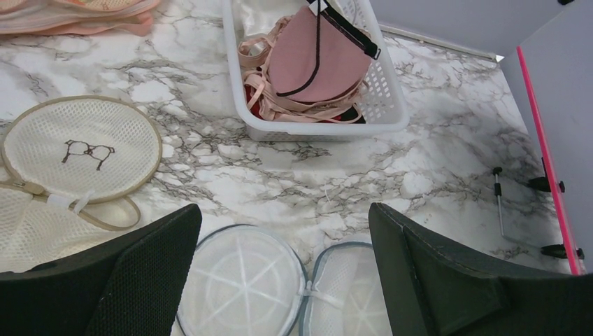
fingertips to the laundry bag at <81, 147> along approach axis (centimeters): 18.8
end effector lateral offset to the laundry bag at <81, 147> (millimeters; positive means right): -267
